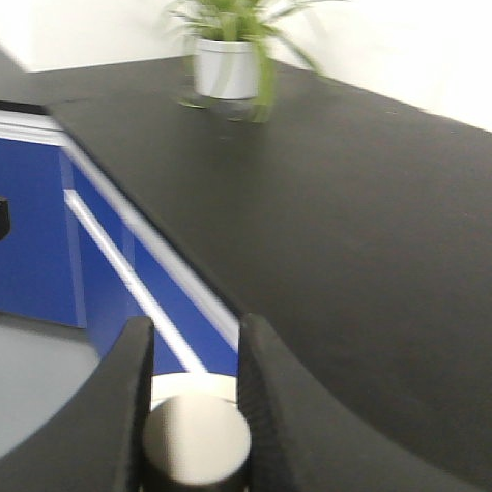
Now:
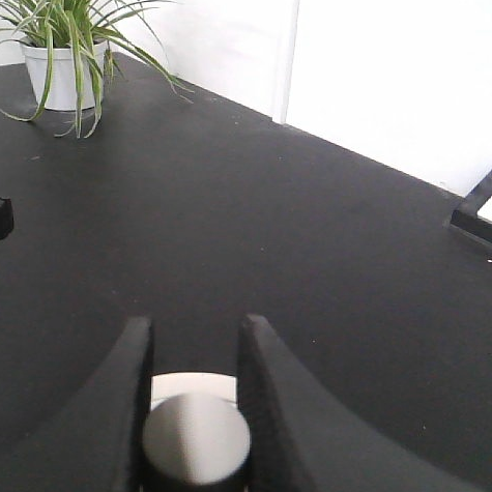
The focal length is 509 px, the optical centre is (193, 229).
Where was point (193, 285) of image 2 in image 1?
[424, 246]
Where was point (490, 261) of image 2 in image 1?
out of view
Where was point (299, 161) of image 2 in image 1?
[469, 149]
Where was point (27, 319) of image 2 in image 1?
[295, 264]
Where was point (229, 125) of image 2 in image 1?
[387, 116]
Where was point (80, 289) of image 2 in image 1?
[326, 244]
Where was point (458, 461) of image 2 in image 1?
out of view
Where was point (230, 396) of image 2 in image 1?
moved
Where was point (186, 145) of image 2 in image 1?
[356, 132]
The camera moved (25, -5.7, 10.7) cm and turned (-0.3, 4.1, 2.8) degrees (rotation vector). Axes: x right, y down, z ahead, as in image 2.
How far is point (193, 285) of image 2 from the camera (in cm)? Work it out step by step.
Same point in image 1: (424, 246)
Lens distortion: small
Without the rotation = (424, 246) rotated by (0.3, -4.1, -2.8) degrees = (382, 233)
Parallax in x = 382 - 193 = 189 px
Pixels from centre = 382 - 193 = 189 px
Depth = (focal length * move right - pixels from centre * move ahead) / parallax = (509 * 25 - 189 * 10.7) / 189 = (12725 - 2022.3) / 189 = 10702.7 / 189 = 56.6 cm
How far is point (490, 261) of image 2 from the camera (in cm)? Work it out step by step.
Same point in image 1: out of view, so can't triangulate
Depth ≈ 62.3 cm
